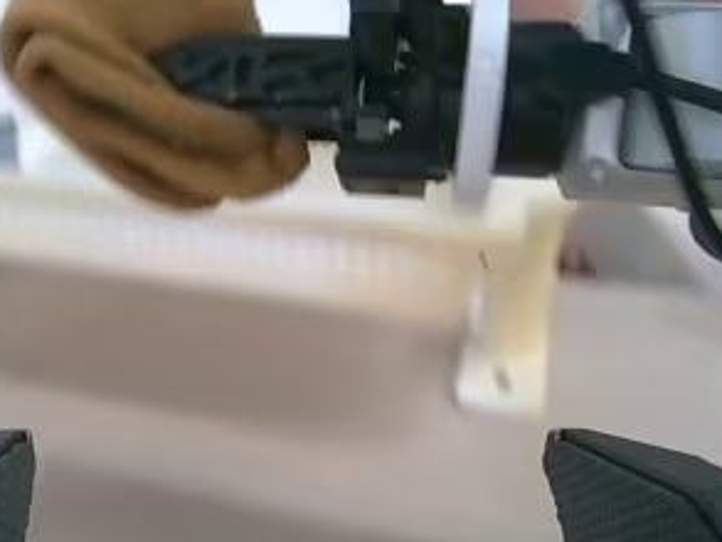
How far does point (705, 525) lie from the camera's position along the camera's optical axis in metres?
0.08

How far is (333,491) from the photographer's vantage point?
1.290 ft

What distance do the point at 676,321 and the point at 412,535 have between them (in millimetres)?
320

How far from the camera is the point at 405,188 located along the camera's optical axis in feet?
1.04

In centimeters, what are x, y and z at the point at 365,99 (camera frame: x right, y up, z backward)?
(0.1, 4.9, -29.5)

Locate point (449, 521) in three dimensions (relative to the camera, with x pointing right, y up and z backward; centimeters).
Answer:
(3.4, -9.7, -37.9)

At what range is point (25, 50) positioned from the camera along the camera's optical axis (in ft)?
0.94

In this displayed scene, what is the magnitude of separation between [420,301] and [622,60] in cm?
16.6

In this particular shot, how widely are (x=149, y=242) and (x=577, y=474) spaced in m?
0.36

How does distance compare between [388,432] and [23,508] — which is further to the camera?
[388,432]

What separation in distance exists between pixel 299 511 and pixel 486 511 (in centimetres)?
7.4

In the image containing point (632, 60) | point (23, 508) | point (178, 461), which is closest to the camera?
point (23, 508)

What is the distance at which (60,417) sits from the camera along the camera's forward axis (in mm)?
427

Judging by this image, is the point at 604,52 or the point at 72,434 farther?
the point at 72,434

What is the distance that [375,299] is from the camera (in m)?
0.44

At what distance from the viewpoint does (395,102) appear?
0.968ft

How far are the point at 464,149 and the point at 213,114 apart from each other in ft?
0.24

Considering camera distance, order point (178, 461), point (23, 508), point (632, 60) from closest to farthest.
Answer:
1. point (23, 508)
2. point (632, 60)
3. point (178, 461)

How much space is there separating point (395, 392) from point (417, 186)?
0.19 metres

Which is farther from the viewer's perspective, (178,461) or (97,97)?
(178,461)

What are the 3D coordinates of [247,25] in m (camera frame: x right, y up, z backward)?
(-0.036, 0.076, -0.312)

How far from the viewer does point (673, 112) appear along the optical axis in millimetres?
288

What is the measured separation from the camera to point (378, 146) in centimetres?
30.0
